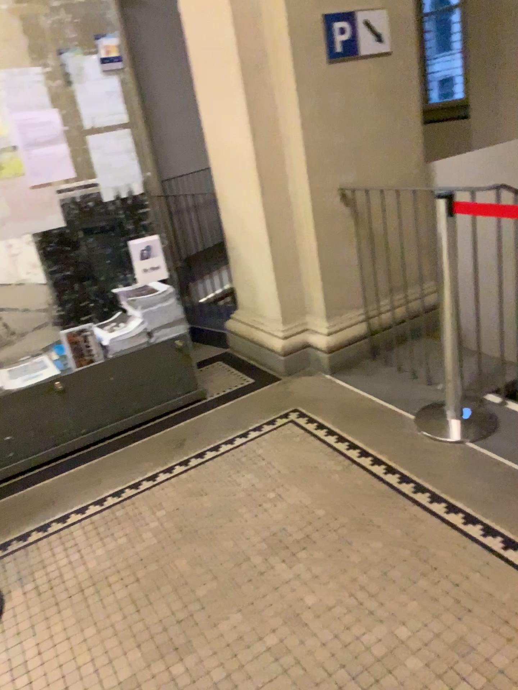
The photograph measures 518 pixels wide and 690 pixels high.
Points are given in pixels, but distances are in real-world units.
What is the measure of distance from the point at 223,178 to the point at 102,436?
1.58 m

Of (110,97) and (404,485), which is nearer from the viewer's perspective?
(404,485)

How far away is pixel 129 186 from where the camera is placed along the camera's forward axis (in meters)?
2.78

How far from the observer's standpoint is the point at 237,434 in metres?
2.78

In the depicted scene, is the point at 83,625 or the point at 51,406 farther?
the point at 51,406

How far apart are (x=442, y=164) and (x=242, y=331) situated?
174 centimetres

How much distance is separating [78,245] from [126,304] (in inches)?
16.4

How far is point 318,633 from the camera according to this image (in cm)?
164

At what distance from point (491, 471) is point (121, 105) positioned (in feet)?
7.42

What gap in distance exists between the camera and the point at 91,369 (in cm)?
290

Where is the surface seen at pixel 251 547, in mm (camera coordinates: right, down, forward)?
(-24, 747, 2021)

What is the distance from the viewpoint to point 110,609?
186cm

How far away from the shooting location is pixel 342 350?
331 centimetres

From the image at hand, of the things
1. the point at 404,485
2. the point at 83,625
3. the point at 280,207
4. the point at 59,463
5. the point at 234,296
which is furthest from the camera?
the point at 234,296

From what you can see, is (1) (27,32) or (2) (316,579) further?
(1) (27,32)

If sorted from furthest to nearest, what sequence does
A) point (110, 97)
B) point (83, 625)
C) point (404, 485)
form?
point (110, 97)
point (404, 485)
point (83, 625)

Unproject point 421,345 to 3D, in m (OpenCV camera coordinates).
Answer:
(0.94, 0.04, 3.29)

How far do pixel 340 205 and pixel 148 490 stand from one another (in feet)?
5.90

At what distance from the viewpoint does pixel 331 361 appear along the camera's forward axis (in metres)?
3.30

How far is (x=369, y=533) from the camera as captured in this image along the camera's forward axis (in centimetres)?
198

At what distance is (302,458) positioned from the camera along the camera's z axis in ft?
8.19

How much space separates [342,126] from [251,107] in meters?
0.50

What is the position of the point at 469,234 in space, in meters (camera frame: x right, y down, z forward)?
(1.46, -0.71, 3.91)
